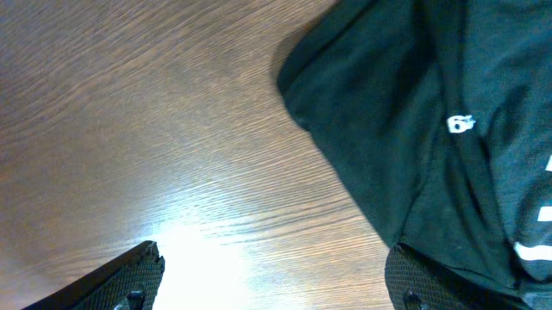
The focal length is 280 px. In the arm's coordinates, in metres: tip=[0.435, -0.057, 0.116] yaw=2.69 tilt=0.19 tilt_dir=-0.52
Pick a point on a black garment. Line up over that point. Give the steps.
Black garment: pixel (409, 69)
Going straight down, the gripper lands at: (306, 135)
Offset right in the picture ≈ 0.058 m
Offset up in the picture ≈ 0.049 m
Picture right, in the arm's axes = (cos(yaw), sin(yaw)) = (cos(2.69), sin(2.69)) = (-0.900, 0.436)
Picture up, in the arm's axes = (-sin(yaw), cos(yaw)) = (-0.436, -0.900)
Move = offset right × picture right + offset up × picture up = 0.058 × (-0.900, 0.436) + 0.049 × (-0.436, -0.900) = (-0.074, -0.019) m
Goal = tip + move = (0.435, -0.057) + (-0.074, -0.019) = (0.361, -0.076) m
Distance to move = √((-0.074)² + (-0.019)²) = 0.076 m
Lined up already (within 0.02 m)? 0.076 ≥ 0.02, so no
